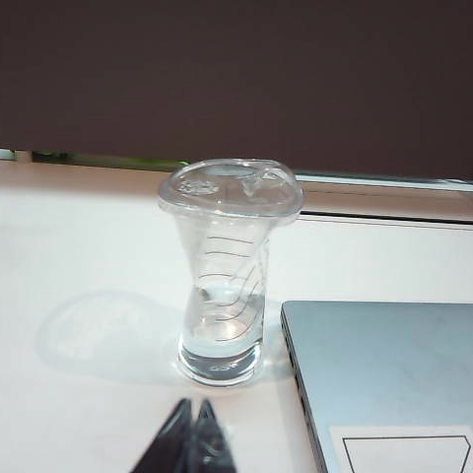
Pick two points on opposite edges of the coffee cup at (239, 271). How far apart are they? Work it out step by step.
Physical size ≈ 16.1 cm
Edges: (226, 159), (252, 375)
Apparent size = √((252 − 226)² + (375 − 159)²) = 218 px
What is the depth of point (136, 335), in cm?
36.3
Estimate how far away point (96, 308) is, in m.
0.390
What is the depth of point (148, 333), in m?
0.366
